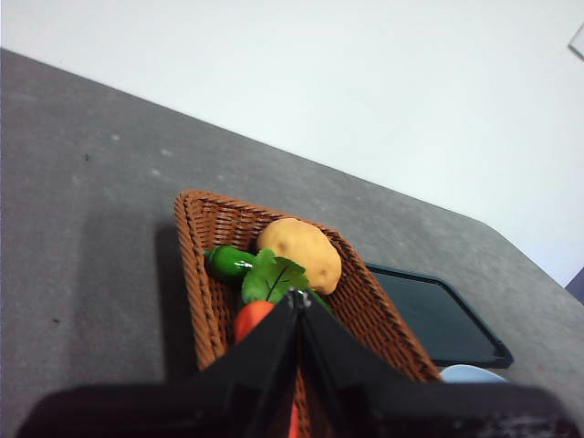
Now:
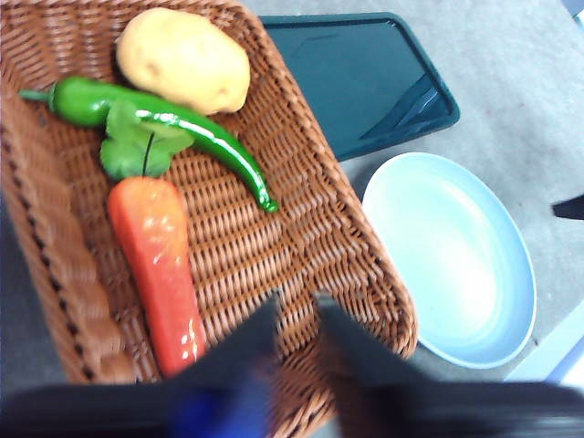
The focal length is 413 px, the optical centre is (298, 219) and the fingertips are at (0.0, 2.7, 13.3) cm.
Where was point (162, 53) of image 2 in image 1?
[290, 238]
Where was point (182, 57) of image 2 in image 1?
[303, 243]
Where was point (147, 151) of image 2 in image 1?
[272, 288]
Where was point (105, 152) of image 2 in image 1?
[245, 284]
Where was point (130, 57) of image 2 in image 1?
[269, 238]
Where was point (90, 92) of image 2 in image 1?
[237, 255]
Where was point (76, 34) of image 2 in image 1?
[233, 226]
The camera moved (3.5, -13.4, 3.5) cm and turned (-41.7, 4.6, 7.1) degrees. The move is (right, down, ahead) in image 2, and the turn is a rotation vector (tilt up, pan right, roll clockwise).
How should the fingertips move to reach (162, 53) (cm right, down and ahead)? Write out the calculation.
Same point in image 1: (290, 238)
Lens distortion: small
Without the rotation = (290, 238) rotated by (41.7, -4.6, -7.1) degrees = (228, -112)
Shift in y = -112 - 53 = -165 px
Pixels from centre = -112 - 219 = -331 px
Depth = (focal length · move down - pixels from centre · move ahead) / shift = (413 · (-13.4) - (-331) · 3.5) / (-165) = (-5534.2 - (-1158.5)) / (-165) = -4375.7 / (-165) = 26.5 cm
Right of the camera = (x - centre x) · depth / focal length = (162 - 298) · 26.5 / 413 = -8.7 cm
Down from the camera = (y - centre y) · depth / focal length = (53 - 219) · 26.5 / 413 = -10.7 cm
Offset = (right, down, depth) - fingertips = (-8.7, -10.7, 26.5) - (0.0, 2.7, 13.3) = (-8.7, -13.4, 13.2) cm
Between the fingers? no
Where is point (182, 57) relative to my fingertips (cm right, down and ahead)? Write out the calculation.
Same point in image 1: (303, 243)
Lens distortion: small
Without the rotation = (303, 243) rotated by (41.7, -4.6, -7.1) degrees = (246, -106)
Shift in y = -106 - 57 = -163 px
Pixels from centre = -106 - 219 = -325 px
Depth = (focal length · move down - pixels from centre · move ahead) / shift = (413 · (-13.4) - (-325) · 3.5) / (-163) = (-5534.2 - (-1137.5)) / (-163) = -4396.7 / (-163) = 27.0 cm
Right of the camera = (x - centre x) · depth / focal length = (182 - 298) · 27.0 / 413 = -7.6 cm
Down from the camera = (y - centre y) · depth / focal length = (57 - 219) · 27.0 / 413 = -10.6 cm
Offset = (right, down, depth) - fingertips = (-7.6, -10.6, 27.0) - (0.0, 2.7, 13.3) = (-7.6, -13.3, 13.7) cm
Between the fingers? no
